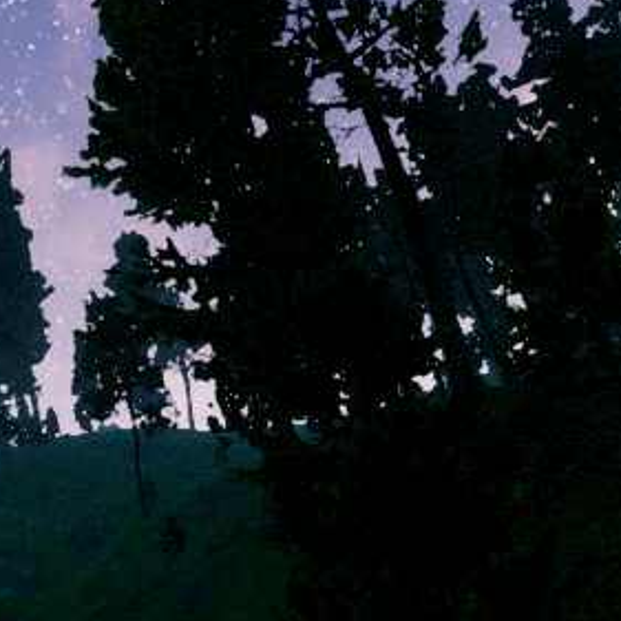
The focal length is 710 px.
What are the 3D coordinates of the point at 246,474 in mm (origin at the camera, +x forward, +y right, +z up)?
(11179, -1014, -2581)

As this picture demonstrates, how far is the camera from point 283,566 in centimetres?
4884

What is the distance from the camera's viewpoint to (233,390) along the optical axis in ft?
142

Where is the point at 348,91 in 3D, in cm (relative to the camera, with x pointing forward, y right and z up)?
(5051, 267, 1566)

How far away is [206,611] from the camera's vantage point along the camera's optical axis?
1746 inches

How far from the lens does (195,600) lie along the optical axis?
45.5 metres

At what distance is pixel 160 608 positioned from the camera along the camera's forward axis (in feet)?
147

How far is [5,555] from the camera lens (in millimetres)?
72271

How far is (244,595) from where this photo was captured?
45.6 m

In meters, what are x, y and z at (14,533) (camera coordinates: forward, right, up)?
(77.15, -32.11, -24.21)

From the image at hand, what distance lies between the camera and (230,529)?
63.0m

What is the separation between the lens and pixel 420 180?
69669 mm
